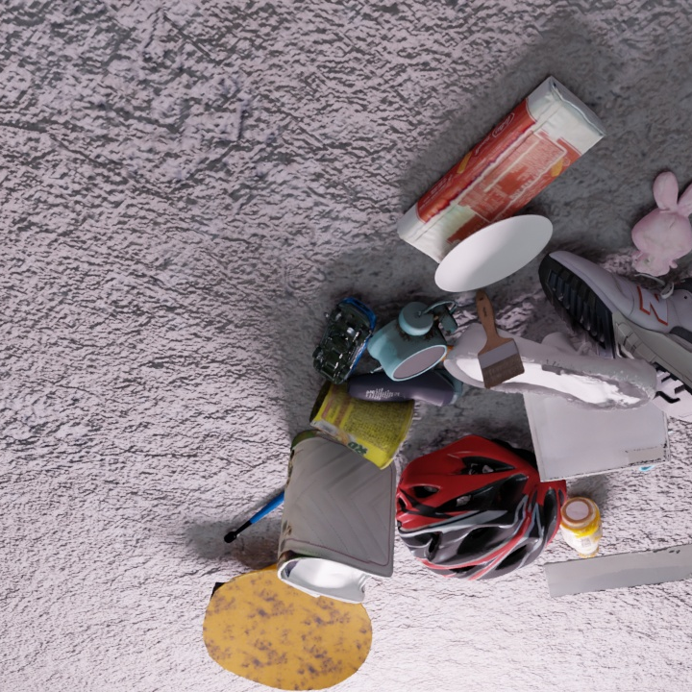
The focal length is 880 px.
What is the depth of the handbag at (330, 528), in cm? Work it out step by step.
Edge pixels: (336, 442), (337, 600)
True span across the line of sight ~ 20.5 cm
Span in pixels = sqrt((337 - 336)**2 + (600 - 442)**2) = 158 px
Distance = focal length * true span / span in pixels = 880 * 20.5 / 158 = 114.2 cm
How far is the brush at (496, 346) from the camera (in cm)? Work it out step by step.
Edge pixels: (481, 289), (503, 382)
True span across the line of sight ~ 10.4 cm
Span in pixels = sqrt((503 - 481)**2 + (382 - 289)**2) = 96 px
Distance = focal length * true span / span in pixels = 880 * 10.4 / 96 = 95.3 cm
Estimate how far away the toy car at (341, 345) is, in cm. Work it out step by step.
Edge pixels: (361, 301), (326, 379)
True span across the line of sight ~ 9.8 cm
Span in pixels = sqrt((361 - 326)**2 + (379 - 301)**2) = 85 px
Distance = focal length * true span / span in pixels = 880 * 9.8 / 85 = 101.5 cm
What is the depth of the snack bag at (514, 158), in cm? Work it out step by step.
Edge pixels: (419, 250), (583, 102)
True span across the line of sight ~ 21.9 cm
Span in pixels = sqrt((583 - 419)**2 + (250 - 102)**2) = 221 px
Distance = focal length * true span / span in pixels = 880 * 21.9 / 221 = 87.2 cm
